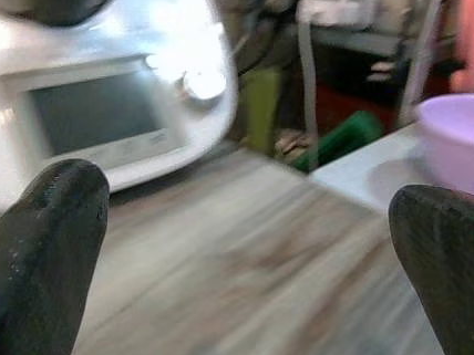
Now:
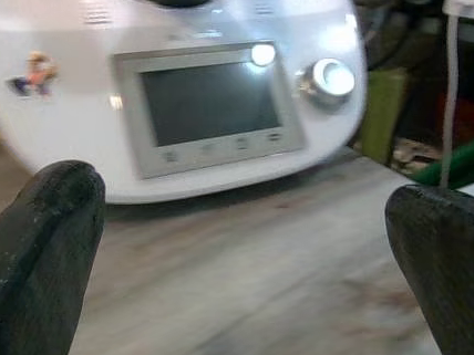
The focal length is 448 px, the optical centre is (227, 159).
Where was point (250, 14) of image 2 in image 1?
[126, 30]
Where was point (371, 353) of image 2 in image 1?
[245, 304]
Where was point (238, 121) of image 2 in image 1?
[124, 127]
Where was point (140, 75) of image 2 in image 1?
[28, 93]
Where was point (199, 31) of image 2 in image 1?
[80, 48]
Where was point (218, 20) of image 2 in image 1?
[97, 37]
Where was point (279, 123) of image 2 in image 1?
[161, 126]
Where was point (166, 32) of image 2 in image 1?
[49, 51]
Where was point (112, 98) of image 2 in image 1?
[3, 116]
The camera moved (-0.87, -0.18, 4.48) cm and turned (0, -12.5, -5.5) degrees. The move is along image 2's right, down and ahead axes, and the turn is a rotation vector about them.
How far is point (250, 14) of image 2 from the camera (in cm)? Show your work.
In image 1: (126, 30)
Lens distortion: small
Corrected for the turn = (126, 30) rotated by (0, 12.5, 5.5) degrees = (238, 29)
Parallax in y = 29 - 14 = 15 px
Pixels from centre = 29 - 159 = -130 px
Depth = (focal length * move down - pixels from centre * move ahead) / parallax = (448 * (-0.18) - (-130) * 4.48) / 15 = (-80.64 - (-582.4)) / 15 = 501.76 / 15 = 33.5 cm
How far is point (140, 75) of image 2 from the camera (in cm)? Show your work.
In image 1: (28, 93)
Lens distortion: small
Corrected for the turn = (28, 93) rotated by (0, 12.5, 5.5) degrees = (143, 84)
Parallax in y = 84 - 75 = 9 px, too small to triangulate
Depth by eye ≈ 29.3 cm
